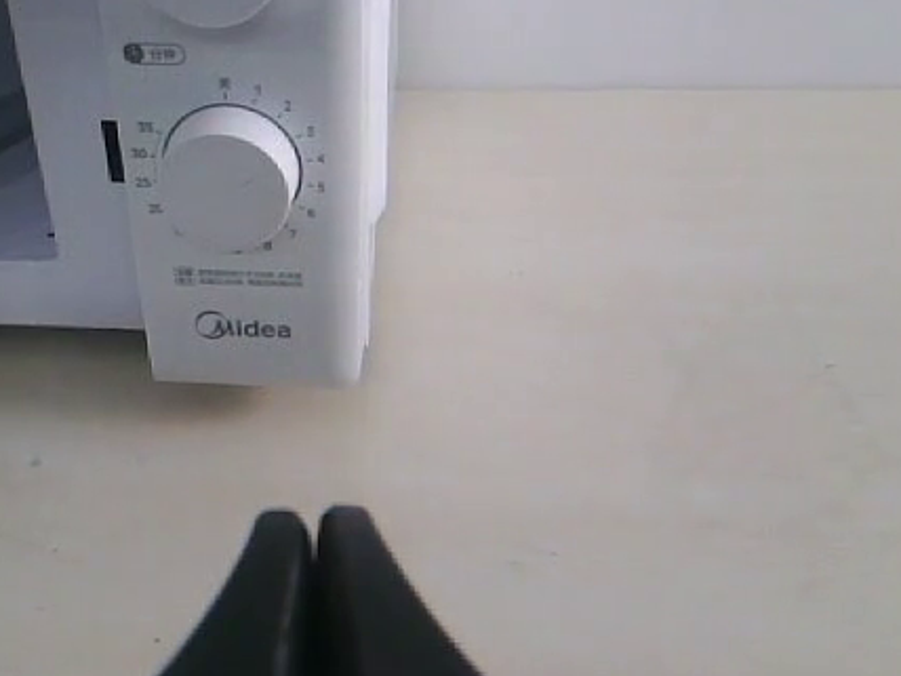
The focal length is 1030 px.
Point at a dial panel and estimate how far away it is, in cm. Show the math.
Position in the image: (230, 180)
Edge pixels: (220, 250), (238, 108)
Size in the image = √((238 - 220)² + (250 - 108)²) = 143 px
Actual size ≈ 4.8 cm
Distance from the camera = focal length × actual size / size in the image = 1030 × 4.8 / 143 = 34.6 cm
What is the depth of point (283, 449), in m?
0.389
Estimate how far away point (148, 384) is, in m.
0.423
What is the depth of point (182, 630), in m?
0.322
